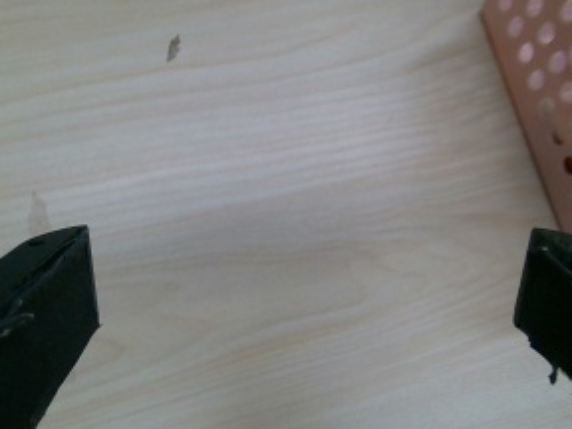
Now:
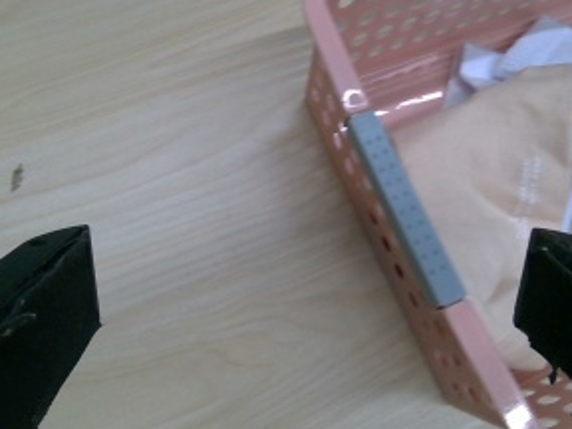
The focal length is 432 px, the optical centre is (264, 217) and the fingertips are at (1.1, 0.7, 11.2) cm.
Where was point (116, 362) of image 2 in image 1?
[263, 248]
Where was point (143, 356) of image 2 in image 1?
[292, 247]
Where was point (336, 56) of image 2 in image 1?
out of view
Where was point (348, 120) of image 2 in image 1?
out of view
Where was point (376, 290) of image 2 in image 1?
[537, 219]
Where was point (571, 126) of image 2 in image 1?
out of view
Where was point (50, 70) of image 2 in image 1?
out of view
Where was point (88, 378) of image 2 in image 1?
[232, 259]
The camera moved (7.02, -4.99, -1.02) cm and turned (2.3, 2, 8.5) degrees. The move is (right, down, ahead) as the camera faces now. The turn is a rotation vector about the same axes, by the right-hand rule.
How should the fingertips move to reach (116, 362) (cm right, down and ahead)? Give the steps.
Same point in image 1: (263, 248)
Lens distortion: small
Without the rotation = (263, 248) rotated by (-2.3, -2, -8.5) degrees = (254, 266)
Shift in x = 254 − 116 = 138 px
Pixels from centre = 254 − 264 = -10 px
Depth = (focal length × move right − pixels from centre × move ahead) / shift = (432 × 7.02 − (-10) × (-1.02)) / 138 = (3032.64 − 10.2) / 138 = 3022.44 / 138 = 21.9 cm
Right of the camera = (x − centre x) × depth / focal length = (116 − 264) × 21.9 / 432 = -7.5 cm
Down from the camera = (y − centre y) × depth / focal length = (362 − 217) × 21.9 / 432 = 7.4 cm
Offset = (right, down, depth) − fingertips = (-7.5, 7.4, 21.9) − (1.1, 0.7, 11.2) = (-8.6, 6.7, 10.7) cm
Between the fingers? no
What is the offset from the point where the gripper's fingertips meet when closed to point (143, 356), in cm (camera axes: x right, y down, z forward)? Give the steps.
Same point in image 1: (292, 247)
Lens distortion: small
Without the rotation = (292, 247) rotated by (-2.3, -2, -8.5) degrees = (282, 261)
Shift in x = 282 − 143 = 139 px
Pixels from centre = 282 − 264 = 18 px
Depth = (focal length × move right − pixels from centre × move ahead) / shift = (432 × 7.02 − 18 × (-1.02)) / 139 = (3032.64 − (-18.36)) / 139 = 3051 / 139 = 21.9 cm
Right of the camera = (x − centre x) × depth / focal length = (143 − 264) × 21.9 / 432 = -6.1 cm
Down from the camera = (y − centre y) × depth / focal length = (356 − 217) × 21.9 / 432 = 7.0 cm
Offset = (right, down, depth) − fingertips = (-6.1, 7.0, 21.9) − (1.1, 0.7, 11.2) = (-7.2, 6.3, 10.7) cm
Between the fingers? no
